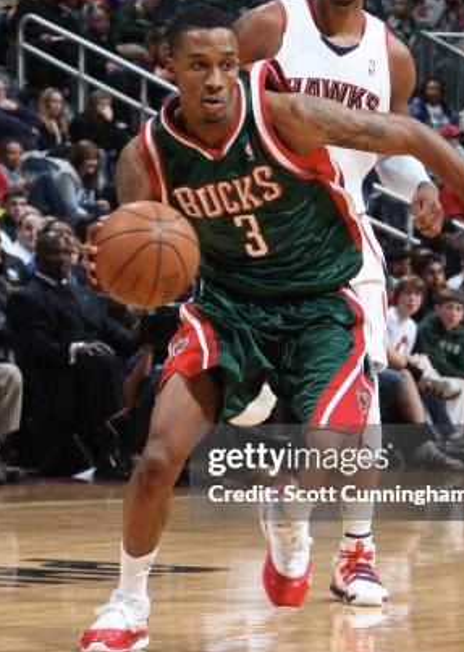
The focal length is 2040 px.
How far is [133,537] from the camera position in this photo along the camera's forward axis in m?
6.14

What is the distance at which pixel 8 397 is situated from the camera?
11.9m

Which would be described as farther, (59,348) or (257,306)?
(59,348)

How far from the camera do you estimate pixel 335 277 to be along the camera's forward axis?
648cm

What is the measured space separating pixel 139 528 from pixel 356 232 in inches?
47.5

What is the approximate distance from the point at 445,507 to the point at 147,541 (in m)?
5.57

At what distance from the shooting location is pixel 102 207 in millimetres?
13834

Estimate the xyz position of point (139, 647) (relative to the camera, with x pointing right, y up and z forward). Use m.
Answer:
(-0.27, -0.96, 6.09)

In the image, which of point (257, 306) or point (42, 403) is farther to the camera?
point (42, 403)

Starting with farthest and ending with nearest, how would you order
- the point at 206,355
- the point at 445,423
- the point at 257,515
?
the point at 445,423 → the point at 257,515 → the point at 206,355

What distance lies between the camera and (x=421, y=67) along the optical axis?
1842cm

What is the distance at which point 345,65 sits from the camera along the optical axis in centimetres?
752

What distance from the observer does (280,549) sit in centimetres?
667

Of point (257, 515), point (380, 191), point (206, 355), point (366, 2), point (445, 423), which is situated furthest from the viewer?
point (366, 2)

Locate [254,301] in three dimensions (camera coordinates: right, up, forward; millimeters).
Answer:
(71, 76, 6398)

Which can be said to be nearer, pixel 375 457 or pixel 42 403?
pixel 375 457

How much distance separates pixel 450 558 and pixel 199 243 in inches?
112

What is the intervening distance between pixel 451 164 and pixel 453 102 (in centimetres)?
1292

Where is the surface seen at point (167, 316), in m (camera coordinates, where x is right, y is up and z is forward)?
(-0.38, 0.06, 12.04)

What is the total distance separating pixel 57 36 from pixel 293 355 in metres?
9.97

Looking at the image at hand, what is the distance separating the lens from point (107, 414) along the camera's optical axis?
12.2 metres

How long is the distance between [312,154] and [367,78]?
1415mm

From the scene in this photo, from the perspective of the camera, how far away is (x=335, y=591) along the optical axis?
24.0 ft
